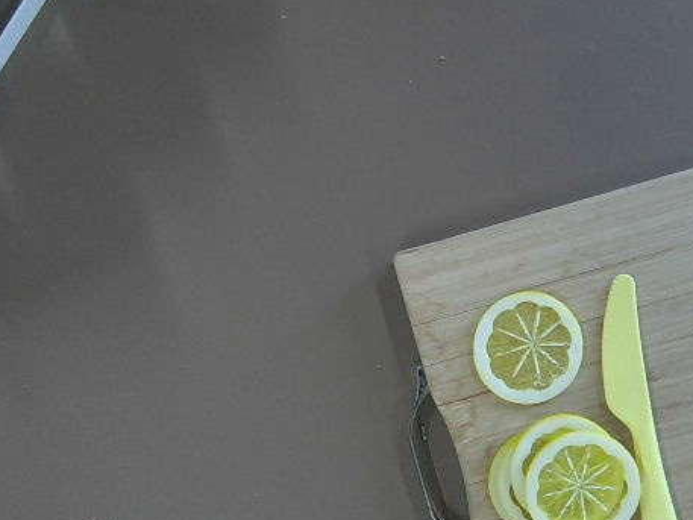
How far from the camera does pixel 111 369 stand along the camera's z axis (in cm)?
39.7

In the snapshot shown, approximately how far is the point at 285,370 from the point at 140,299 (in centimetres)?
9.0

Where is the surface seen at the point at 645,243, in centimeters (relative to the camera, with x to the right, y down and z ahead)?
(16.0, -0.9, 36.9)

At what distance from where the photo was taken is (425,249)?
1.236 ft

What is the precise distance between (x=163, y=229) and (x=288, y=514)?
0.172 m

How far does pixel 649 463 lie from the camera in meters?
0.352

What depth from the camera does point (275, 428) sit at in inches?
15.30

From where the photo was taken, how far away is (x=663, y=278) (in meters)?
0.367

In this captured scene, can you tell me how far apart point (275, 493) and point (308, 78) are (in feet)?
0.759

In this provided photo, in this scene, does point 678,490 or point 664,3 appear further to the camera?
point 664,3

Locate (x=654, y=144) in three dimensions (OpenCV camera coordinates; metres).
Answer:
(0.171, -0.064, 0.386)

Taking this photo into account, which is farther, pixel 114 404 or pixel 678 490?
pixel 114 404

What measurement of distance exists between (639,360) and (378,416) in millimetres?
143

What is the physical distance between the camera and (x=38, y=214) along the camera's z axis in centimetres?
40.7

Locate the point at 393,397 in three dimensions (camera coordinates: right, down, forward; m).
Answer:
(0.026, 0.076, 0.385)

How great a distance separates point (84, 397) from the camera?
0.397 metres

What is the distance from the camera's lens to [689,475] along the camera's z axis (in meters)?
0.357

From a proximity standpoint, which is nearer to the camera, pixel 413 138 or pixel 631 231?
pixel 631 231

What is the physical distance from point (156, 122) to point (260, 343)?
0.136 metres

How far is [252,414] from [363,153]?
0.157 metres

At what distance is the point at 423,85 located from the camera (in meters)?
0.399
